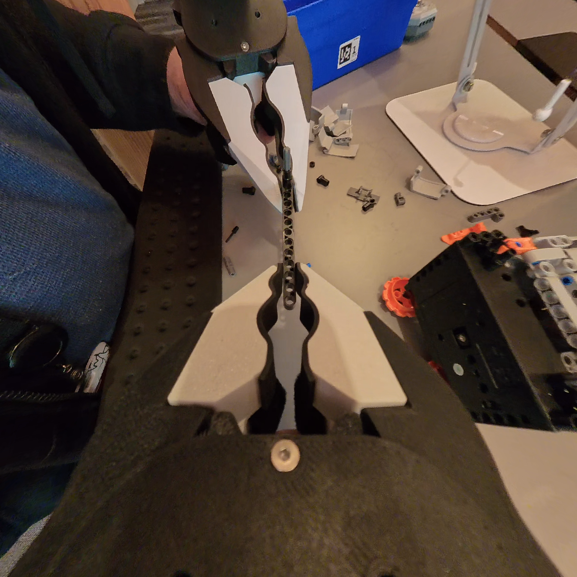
(1) How far apart are point (286, 111) and point (421, 36) in real space, point to point?
Solution: I get 0.497 m.
(2) am i right that point (421, 36) is further from camera than point (212, 15)
Solution: Yes.
(3) depth from camera for point (139, 316)
Solution: Roughly 0.228 m from the viewpoint.
(4) From where the camera sits, does point (70, 15) lie nearer than point (286, 111)?
Solution: No.
(5) Tell me the distance between the camera and point (570, 43).
Solution: Looks like 0.400 m.
(6) Please report the distance between the lens and point (534, 495).
Solution: The camera is 0.168 m from point (534, 495).
(7) How much is the distance from point (534, 495) to point (212, 15)?
Solution: The distance is about 0.396 m.
